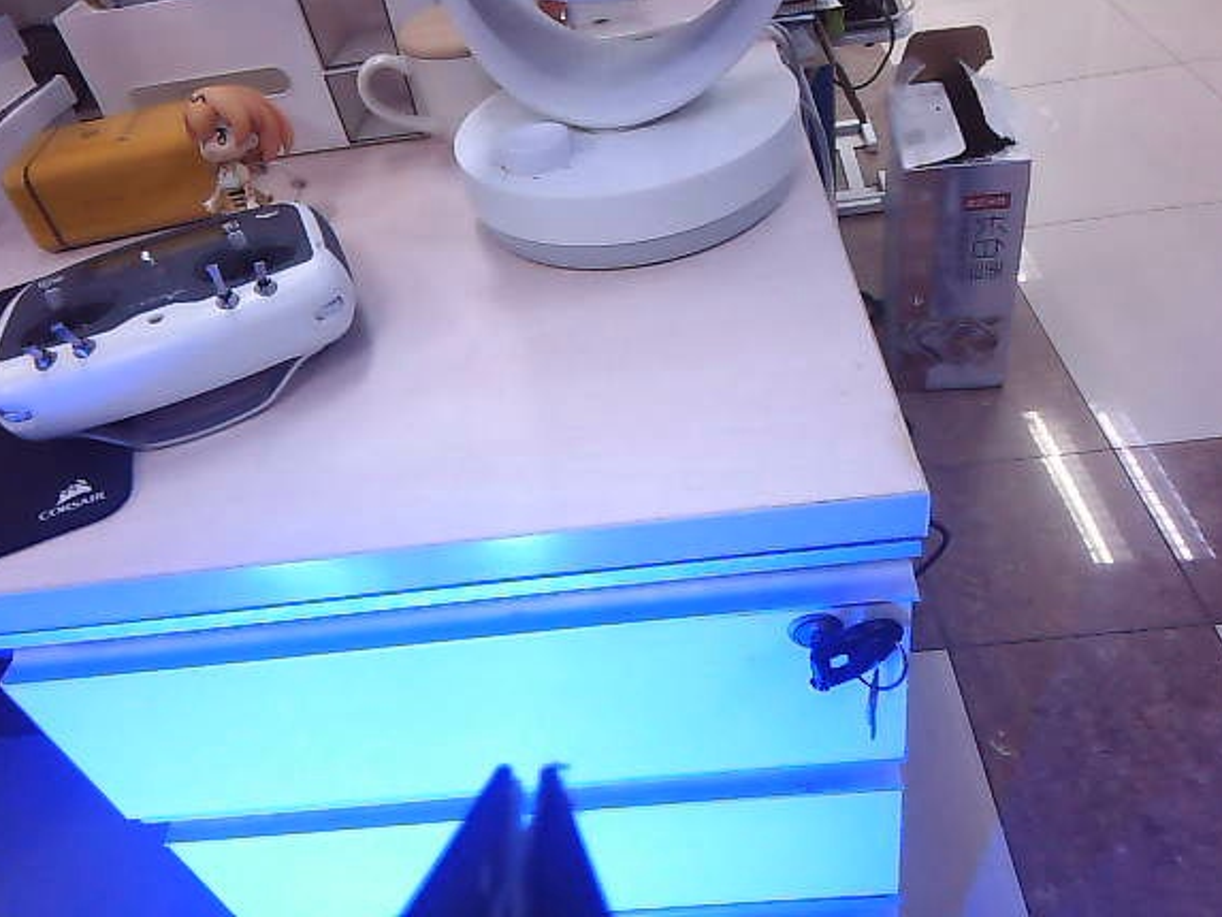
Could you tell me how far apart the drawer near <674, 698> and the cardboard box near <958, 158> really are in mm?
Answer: 1082
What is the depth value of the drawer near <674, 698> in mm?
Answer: 458
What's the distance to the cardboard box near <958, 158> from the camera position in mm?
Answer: 1327
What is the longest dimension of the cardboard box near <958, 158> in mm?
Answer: 545
